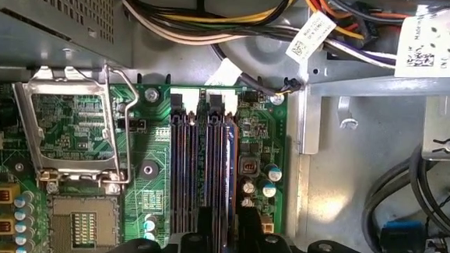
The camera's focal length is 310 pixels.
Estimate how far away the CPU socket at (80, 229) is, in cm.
18.2
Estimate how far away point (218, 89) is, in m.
0.18
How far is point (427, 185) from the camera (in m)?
0.17
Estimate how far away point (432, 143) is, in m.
0.14
